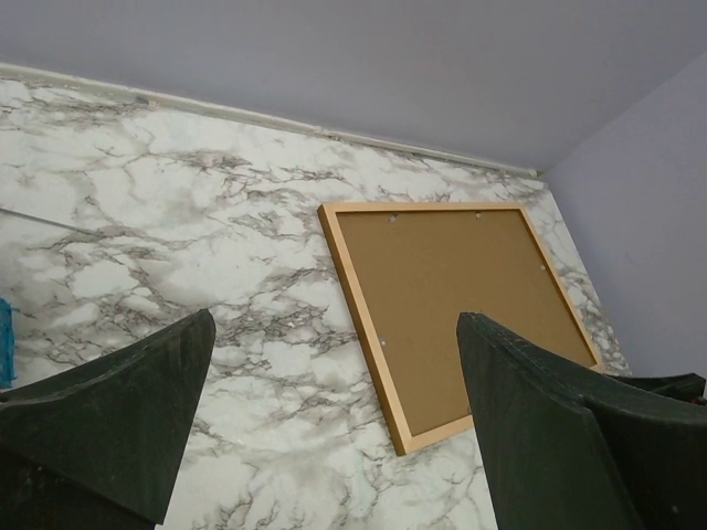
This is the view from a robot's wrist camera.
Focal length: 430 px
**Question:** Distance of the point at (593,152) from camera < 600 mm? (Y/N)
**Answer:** N

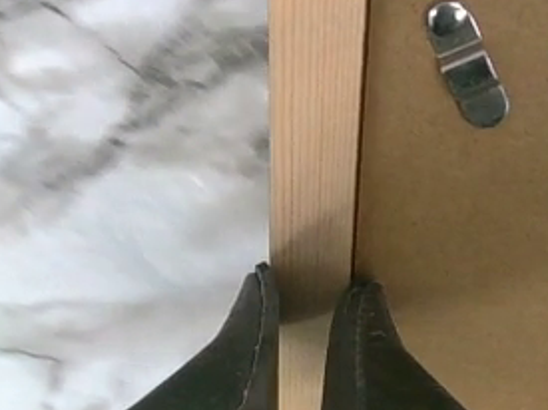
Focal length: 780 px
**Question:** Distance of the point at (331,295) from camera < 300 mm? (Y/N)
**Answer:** Y

